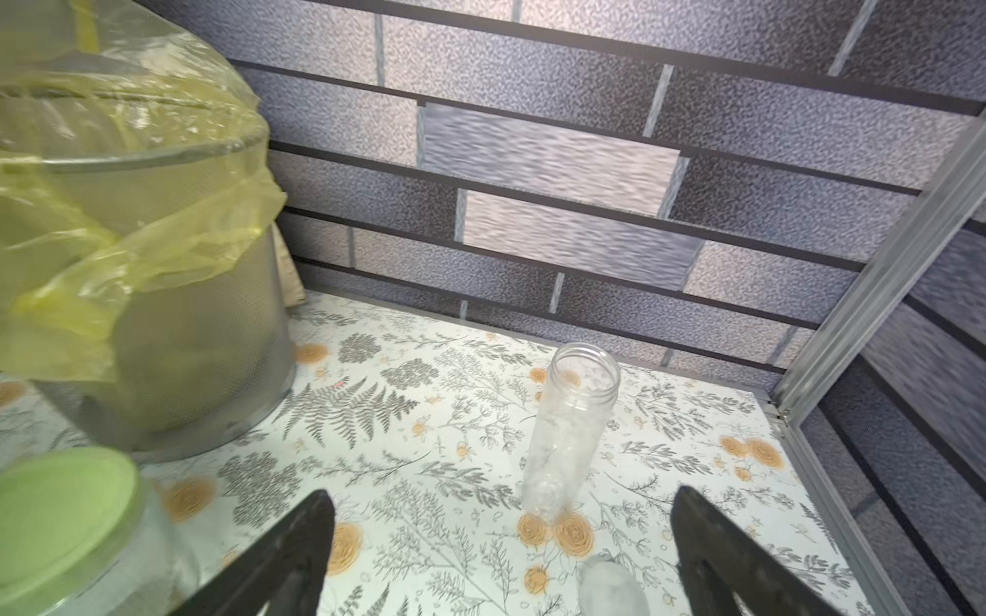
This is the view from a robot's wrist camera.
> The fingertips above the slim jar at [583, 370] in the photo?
No.
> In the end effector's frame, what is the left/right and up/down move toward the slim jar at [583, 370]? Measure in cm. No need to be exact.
Go 7 cm to the right and 7 cm down.
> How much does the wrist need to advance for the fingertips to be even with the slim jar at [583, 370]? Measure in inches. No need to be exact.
6 in ahead.
